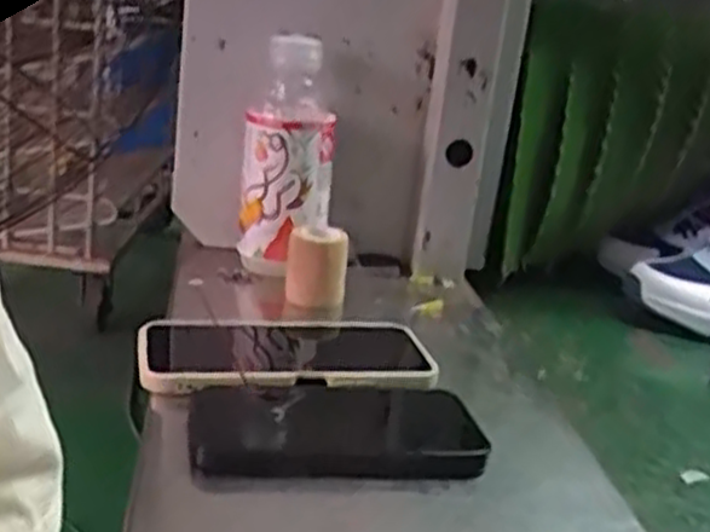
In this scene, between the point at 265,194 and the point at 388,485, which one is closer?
the point at 388,485

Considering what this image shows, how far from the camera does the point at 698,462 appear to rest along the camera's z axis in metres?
0.55

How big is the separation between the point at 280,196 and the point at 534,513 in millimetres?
327

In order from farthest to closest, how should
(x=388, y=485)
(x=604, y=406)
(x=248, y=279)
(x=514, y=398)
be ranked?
(x=248, y=279) > (x=604, y=406) > (x=514, y=398) > (x=388, y=485)

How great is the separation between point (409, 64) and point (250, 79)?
5.00 inches

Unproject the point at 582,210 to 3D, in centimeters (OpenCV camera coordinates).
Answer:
(19.5, -4.7, 79.4)

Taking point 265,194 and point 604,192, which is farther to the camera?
point 604,192

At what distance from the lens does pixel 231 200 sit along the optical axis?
0.70 m

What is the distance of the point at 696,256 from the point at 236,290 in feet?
1.32

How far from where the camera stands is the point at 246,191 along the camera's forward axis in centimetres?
68.6

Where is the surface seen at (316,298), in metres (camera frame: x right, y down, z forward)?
(-0.027, 0.022, 0.630)

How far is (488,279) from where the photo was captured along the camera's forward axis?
753 millimetres

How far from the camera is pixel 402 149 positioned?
731mm

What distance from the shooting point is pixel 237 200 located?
27.34 inches

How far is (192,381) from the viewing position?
1.606ft

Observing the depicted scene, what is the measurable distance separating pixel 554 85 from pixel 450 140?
0.12m

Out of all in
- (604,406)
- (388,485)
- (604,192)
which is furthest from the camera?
(604,192)

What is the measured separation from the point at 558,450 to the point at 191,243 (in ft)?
1.25

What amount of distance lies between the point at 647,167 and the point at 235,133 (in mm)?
353

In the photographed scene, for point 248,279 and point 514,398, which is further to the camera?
point 248,279

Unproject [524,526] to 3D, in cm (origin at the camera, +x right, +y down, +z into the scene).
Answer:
(7.6, 11.7, 41.5)

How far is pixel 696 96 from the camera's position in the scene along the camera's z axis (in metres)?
0.73

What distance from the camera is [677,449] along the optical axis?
55.8cm
